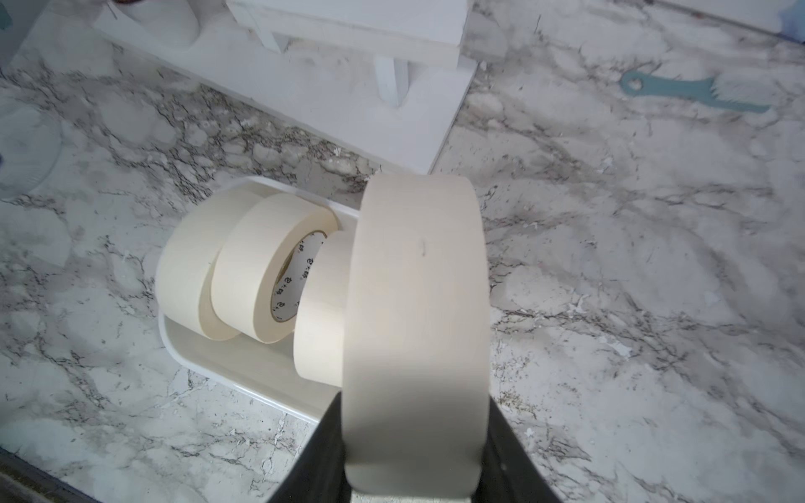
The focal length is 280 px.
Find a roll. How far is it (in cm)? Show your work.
Location: (409, 367)
Edge pixels: (345, 333), (489, 337)
Apparent size = √((489 - 345)² + (337 - 333)²) = 144 px
True size ≈ 3.5 cm
Distance = focal length · true size / apparent size = 280 · 3.5 / 144 = 6.8 cm
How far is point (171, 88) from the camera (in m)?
0.345
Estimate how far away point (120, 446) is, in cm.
28.0
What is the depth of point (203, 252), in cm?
18.8
